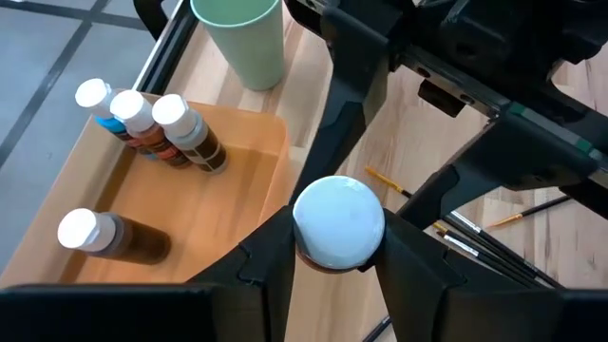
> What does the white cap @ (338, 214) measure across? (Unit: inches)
Best guess: 1.0 inches.
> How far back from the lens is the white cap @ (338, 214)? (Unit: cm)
About 8.8 centimetres from the camera.
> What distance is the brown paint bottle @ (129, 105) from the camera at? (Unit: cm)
23.7 centimetres.
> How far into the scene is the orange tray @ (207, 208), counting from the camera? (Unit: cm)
About 30.7 centimetres.
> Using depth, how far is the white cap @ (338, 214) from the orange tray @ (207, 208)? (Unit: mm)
I'd say 245 millimetres.
